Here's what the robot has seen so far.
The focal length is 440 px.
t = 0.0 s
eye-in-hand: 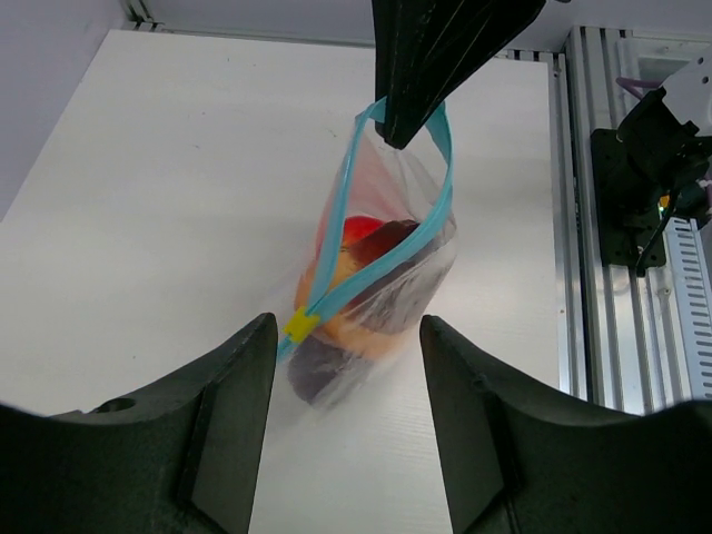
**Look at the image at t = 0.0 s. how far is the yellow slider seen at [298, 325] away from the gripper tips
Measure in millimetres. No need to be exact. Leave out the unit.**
45

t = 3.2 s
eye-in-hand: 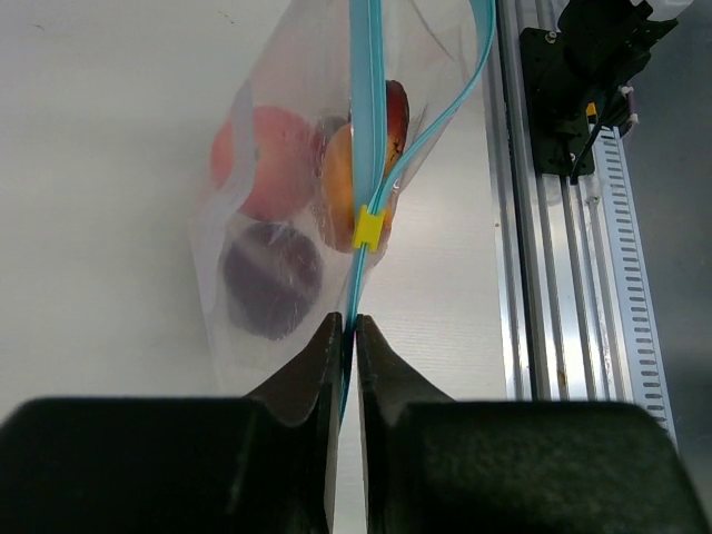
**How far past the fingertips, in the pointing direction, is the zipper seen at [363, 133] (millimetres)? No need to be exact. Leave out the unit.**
39

